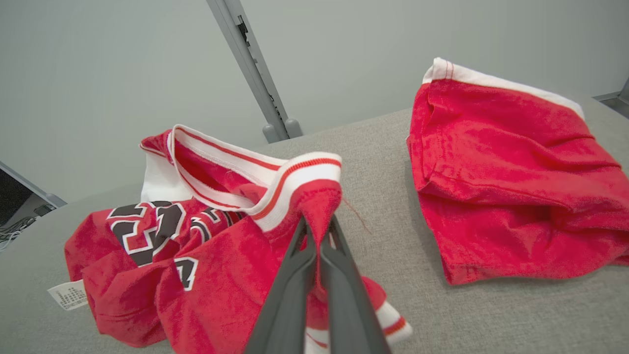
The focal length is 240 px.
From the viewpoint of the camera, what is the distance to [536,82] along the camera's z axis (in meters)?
0.603

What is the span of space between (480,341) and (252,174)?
0.169 m

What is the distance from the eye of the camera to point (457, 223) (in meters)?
0.162

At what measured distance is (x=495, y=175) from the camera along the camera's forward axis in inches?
6.38

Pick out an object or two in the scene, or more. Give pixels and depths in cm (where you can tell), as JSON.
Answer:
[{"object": "garment", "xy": [196, 256], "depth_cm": 14.9}, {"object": "white hem", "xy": [505, 82]}]

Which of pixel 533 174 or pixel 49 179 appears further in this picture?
pixel 49 179

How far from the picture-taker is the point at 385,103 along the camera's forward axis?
2.162 feet

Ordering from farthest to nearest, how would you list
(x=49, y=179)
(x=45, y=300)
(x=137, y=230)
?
(x=49, y=179) → (x=45, y=300) → (x=137, y=230)

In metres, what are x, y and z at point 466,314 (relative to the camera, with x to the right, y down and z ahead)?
(0.094, 0.085, 0.148)

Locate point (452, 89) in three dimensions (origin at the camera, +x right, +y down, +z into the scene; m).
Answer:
(0.119, -0.075, 0.209)

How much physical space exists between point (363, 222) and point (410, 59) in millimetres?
517

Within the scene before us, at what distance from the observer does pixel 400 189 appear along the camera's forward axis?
9.19 inches

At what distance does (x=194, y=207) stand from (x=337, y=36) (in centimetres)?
51.8

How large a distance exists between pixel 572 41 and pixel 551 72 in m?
0.077

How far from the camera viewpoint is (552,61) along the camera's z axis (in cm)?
57.0

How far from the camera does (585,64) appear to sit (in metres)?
0.568

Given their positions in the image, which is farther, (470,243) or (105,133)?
(105,133)

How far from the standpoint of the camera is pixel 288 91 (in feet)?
2.102
